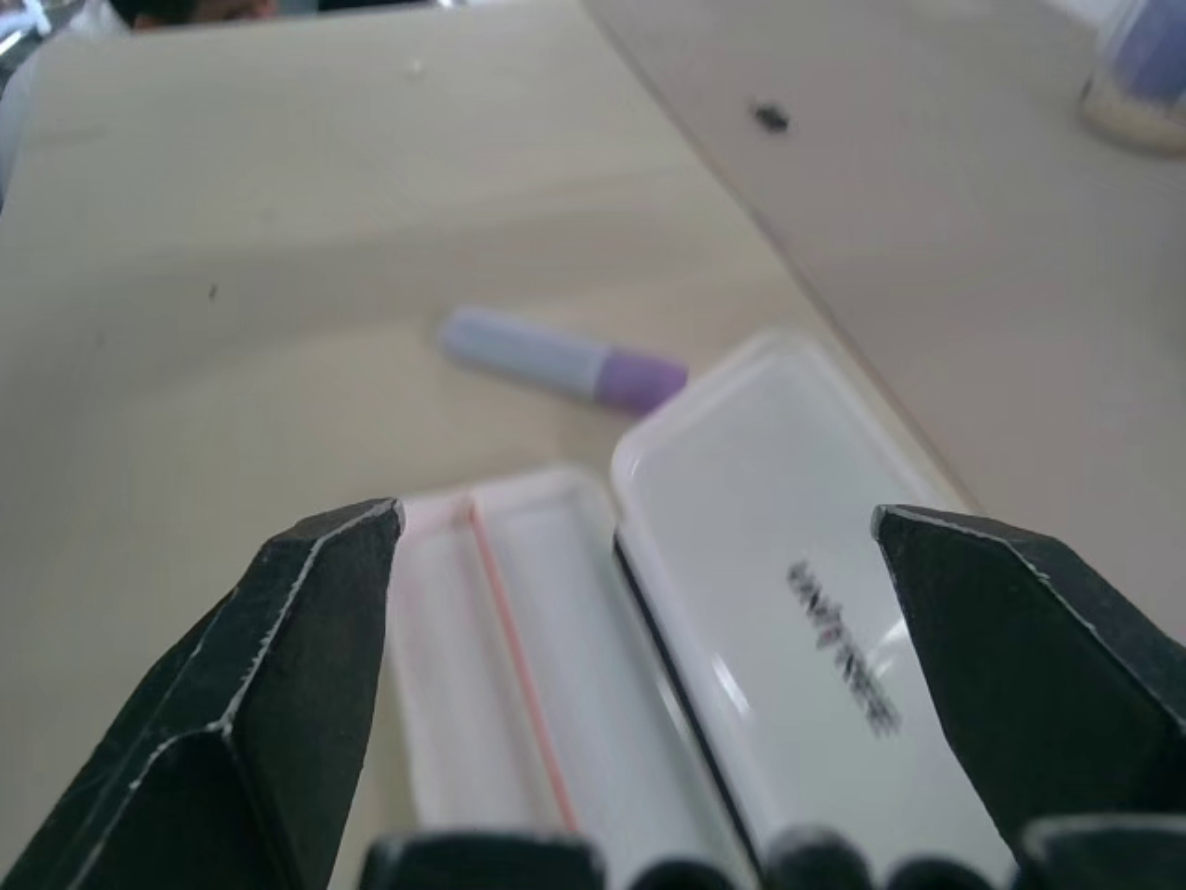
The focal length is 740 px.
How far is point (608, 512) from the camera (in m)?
0.278
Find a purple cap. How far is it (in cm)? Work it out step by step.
Position in the image: (636, 381)
Edge pixels: (631, 412), (650, 356)
Apparent size = √((650 − 631)² + (412 − 356)²) = 59 px
Actual size ≈ 2.5 cm
Distance = focal length × actual size / apparent size = 740 × 2.5 / 59 = 31.4 cm
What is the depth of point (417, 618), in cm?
24.9
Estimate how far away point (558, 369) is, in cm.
31.2
